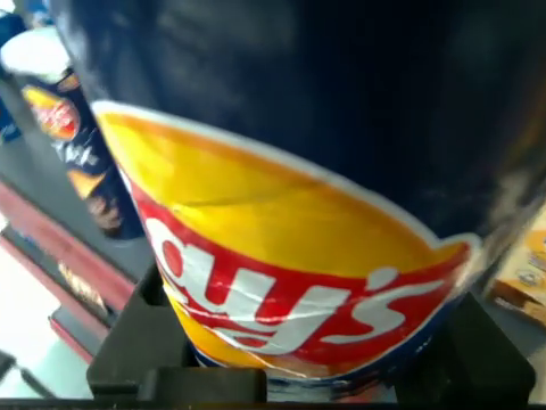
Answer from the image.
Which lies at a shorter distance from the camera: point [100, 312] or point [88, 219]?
Point [88, 219]
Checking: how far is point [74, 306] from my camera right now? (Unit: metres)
0.786 m
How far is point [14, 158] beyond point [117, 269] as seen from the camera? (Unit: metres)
0.124 m
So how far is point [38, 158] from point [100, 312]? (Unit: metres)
0.428 m
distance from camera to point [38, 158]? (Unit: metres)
0.439 m
